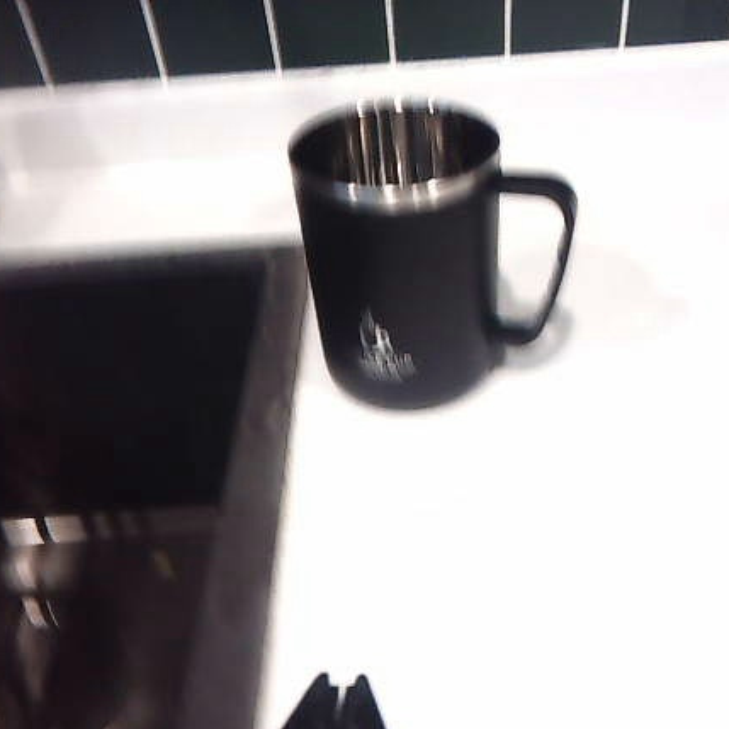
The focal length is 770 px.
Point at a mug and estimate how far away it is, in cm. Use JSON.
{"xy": [410, 255], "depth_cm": 29.2}
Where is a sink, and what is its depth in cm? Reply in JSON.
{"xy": [75, 391], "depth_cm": 49.8}
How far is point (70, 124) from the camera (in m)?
0.526
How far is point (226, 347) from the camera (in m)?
0.481
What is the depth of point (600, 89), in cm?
52.7
